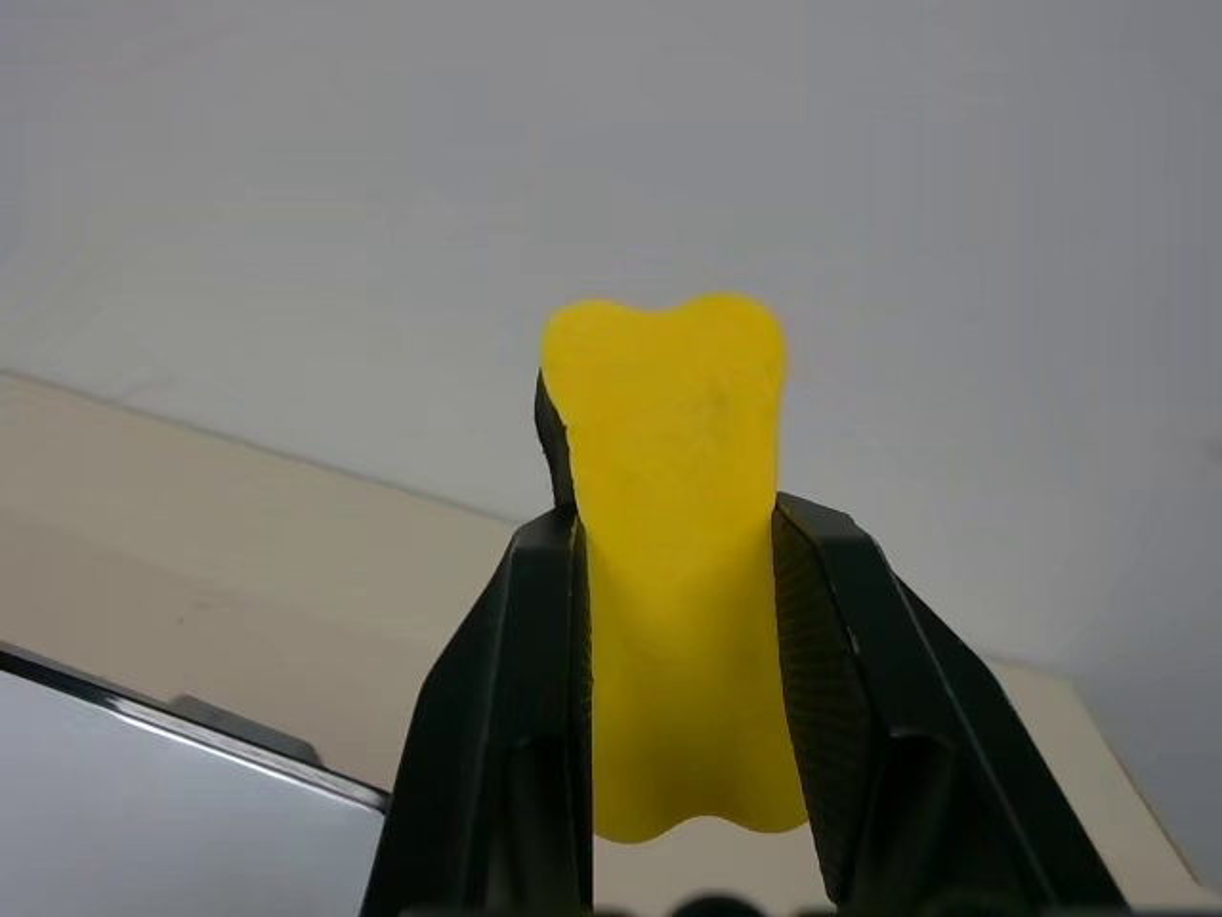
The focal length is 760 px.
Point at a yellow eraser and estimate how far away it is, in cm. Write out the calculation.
Position in the image: (678, 575)
Edge pixels: (661, 311), (691, 816)
Span in the image = sqrt((691 - 661)^2 + (816 - 311)^2) = 506 px
True span ≈ 6.4 cm
Distance = focal length * true span / span in the image = 760 * 6.4 / 506 = 9.6 cm
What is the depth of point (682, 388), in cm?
9.7
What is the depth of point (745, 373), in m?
0.10
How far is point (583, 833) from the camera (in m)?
0.07
